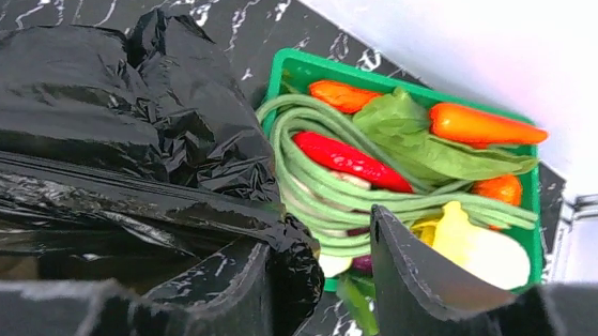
* **distance from camera to the black trash bag at (x=132, y=152):** 124mm
* **the black trash bag at (x=132, y=152) lateral displacement:** left: 59mm
